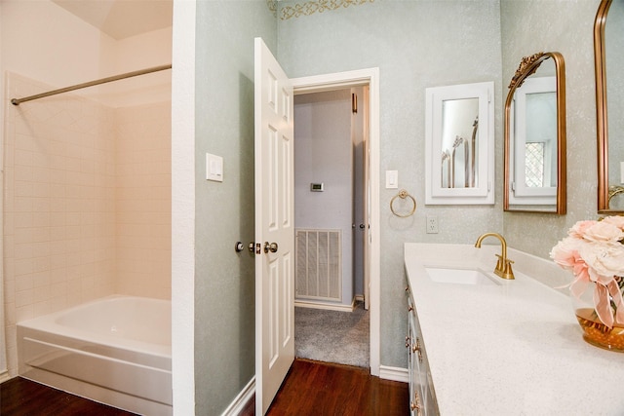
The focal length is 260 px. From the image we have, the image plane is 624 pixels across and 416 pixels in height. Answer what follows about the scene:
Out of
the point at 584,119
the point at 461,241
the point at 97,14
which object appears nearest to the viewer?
the point at 584,119

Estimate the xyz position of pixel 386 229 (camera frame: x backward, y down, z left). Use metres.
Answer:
(-1.78, 0.14, -0.50)

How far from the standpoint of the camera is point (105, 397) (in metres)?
1.52

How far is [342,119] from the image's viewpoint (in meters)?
2.96

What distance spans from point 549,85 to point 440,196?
0.73 meters

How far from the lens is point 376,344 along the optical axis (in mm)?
1796

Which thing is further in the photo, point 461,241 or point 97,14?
point 97,14

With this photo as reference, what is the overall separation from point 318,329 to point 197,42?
235 centimetres

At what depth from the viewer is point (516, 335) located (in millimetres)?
655

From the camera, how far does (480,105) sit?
64.1 inches

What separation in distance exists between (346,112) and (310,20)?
1142mm

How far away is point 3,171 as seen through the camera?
1.68m

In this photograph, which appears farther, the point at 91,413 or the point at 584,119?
the point at 91,413

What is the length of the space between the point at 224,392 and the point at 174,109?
1384 mm

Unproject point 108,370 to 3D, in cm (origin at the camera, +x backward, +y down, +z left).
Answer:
(-148, 91, 114)

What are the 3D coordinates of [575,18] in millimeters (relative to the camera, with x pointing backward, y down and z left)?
(-992, -711, -992)

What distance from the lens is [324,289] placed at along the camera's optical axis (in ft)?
9.86

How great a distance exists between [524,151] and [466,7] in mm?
1045

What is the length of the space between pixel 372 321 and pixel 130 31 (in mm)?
3044

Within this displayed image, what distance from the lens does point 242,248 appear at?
4.86ft

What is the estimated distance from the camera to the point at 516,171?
1.42m

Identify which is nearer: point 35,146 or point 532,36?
point 532,36

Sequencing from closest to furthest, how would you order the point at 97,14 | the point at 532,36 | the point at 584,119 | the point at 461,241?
the point at 584,119, the point at 532,36, the point at 461,241, the point at 97,14
